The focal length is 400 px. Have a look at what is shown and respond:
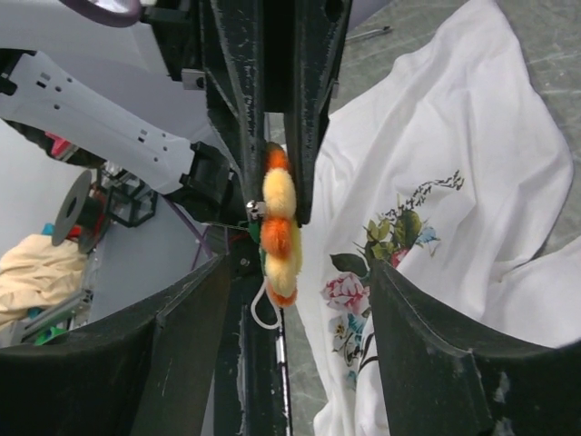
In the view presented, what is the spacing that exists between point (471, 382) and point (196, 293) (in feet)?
0.248

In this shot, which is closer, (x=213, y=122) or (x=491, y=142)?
(x=213, y=122)

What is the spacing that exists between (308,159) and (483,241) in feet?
0.908

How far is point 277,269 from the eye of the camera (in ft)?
0.449

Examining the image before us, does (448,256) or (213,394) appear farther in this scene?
(213,394)

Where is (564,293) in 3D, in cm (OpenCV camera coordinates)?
(22.7, 6.3, 31.1)

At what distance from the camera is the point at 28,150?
8.192 feet

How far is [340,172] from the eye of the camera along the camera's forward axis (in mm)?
531

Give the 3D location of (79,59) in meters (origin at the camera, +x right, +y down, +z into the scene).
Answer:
(-0.356, -0.268, 0.681)

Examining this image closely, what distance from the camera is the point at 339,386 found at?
0.380 m

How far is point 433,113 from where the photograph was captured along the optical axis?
1.540 feet

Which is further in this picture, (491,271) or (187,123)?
(187,123)

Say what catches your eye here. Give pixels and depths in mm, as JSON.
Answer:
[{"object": "brooch", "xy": [278, 228], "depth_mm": 136}]

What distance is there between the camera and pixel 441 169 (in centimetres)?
43.3

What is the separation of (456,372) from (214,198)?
478 mm

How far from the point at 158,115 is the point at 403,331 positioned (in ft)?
2.619

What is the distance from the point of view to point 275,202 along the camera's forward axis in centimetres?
13.6

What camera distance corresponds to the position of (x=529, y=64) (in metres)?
0.418
